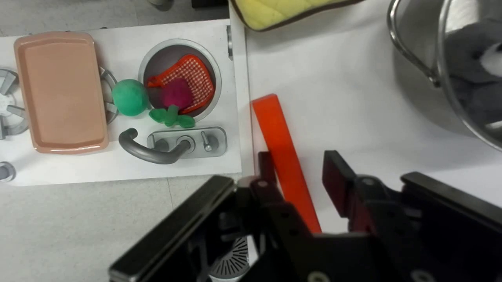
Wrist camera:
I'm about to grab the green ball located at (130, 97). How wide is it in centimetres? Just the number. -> 6.0
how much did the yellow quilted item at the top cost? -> can't tell from the photo
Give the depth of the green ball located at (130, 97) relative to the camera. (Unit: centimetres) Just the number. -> 51.3
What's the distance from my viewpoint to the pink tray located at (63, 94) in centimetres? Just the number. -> 53.9
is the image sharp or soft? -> a bit soft, low-res
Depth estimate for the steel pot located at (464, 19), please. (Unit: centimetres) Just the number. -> 18.1
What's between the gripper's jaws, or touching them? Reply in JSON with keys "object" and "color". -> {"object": "long flat block", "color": "orange-red"}
